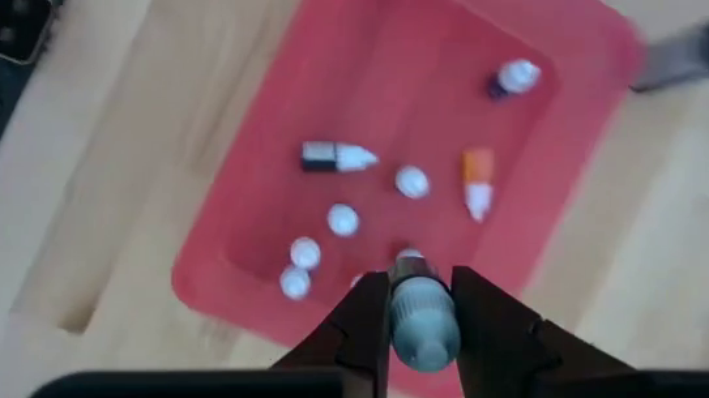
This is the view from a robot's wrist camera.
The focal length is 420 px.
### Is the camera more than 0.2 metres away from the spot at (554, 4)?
Yes.

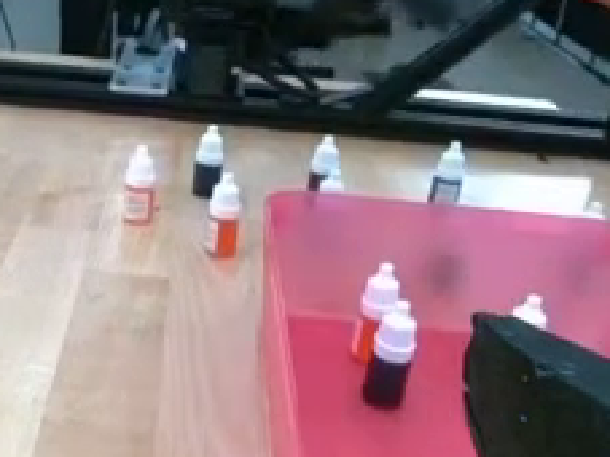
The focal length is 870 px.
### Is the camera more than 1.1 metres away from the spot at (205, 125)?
No.

